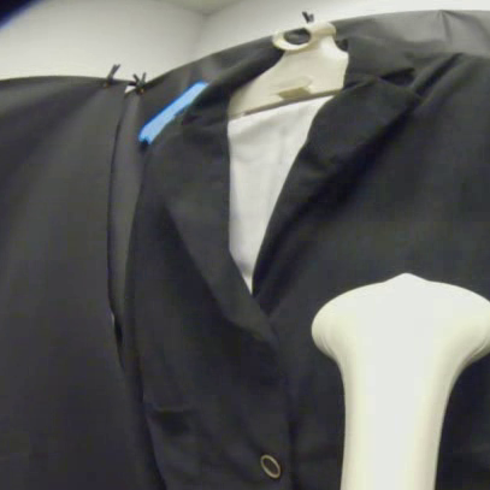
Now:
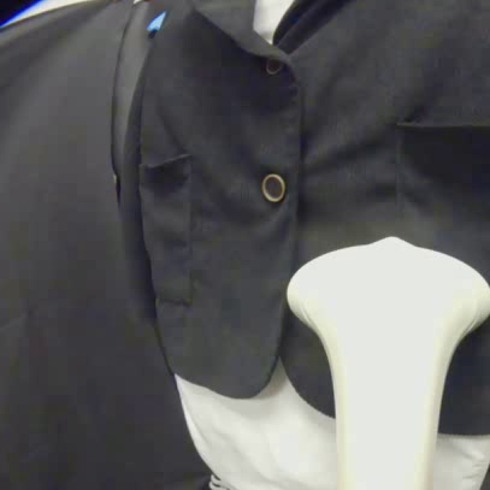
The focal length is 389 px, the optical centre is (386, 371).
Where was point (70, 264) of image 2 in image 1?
[72, 400]
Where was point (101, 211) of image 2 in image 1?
[100, 350]
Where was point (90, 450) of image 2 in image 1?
out of view
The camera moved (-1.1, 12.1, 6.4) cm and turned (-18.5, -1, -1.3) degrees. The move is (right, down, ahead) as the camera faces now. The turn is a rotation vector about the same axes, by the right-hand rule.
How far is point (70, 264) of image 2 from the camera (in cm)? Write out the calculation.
Match in image 1: (72, 400)
Lens distortion: too large to triangulate
Depth by eye ~ 63.6 cm
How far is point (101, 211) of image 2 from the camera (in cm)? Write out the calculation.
Match in image 1: (100, 350)
Lens distortion: too large to triangulate
Depth by eye ~ 66.2 cm
